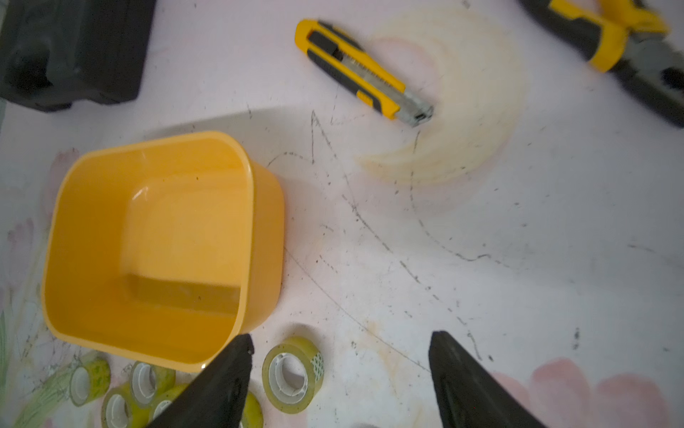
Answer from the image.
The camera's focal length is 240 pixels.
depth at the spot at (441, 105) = 7.8 in
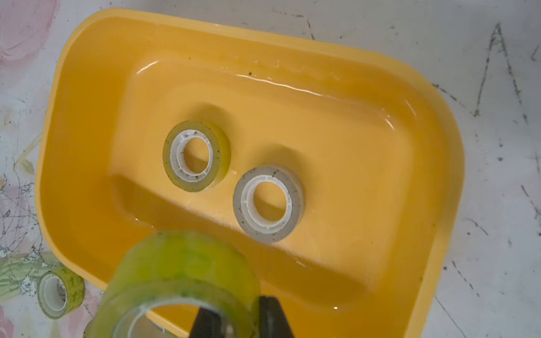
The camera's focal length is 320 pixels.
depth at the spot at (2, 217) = 12.5 in
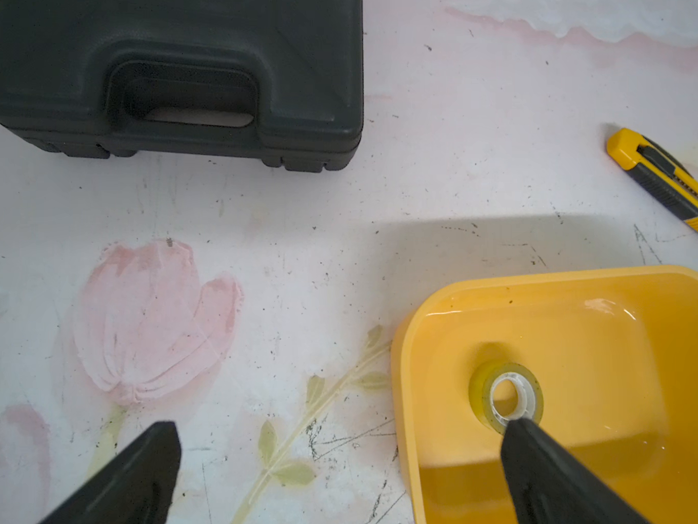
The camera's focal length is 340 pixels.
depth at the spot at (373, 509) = 9.8 in
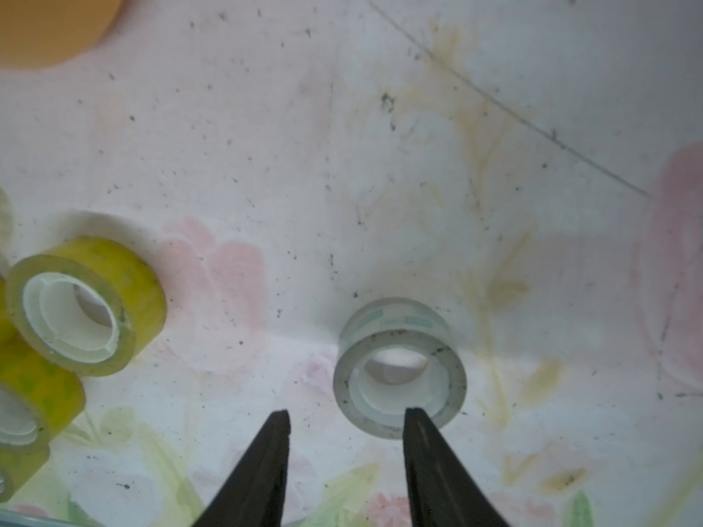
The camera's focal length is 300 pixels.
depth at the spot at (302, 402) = 5.3 in
